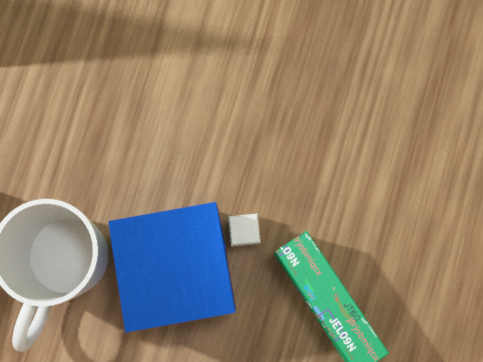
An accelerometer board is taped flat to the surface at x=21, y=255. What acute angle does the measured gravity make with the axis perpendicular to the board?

85°

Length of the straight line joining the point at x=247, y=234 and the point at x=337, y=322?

9.7 cm

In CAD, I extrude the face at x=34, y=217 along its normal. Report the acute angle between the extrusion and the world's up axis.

85°

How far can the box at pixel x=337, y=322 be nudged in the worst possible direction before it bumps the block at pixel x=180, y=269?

3.7 cm

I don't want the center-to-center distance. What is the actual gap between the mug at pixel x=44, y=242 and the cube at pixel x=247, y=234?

9.8 cm

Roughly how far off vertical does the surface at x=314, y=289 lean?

90°

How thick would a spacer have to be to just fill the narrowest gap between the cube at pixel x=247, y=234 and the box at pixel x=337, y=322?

1.3 cm

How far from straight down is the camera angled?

8°

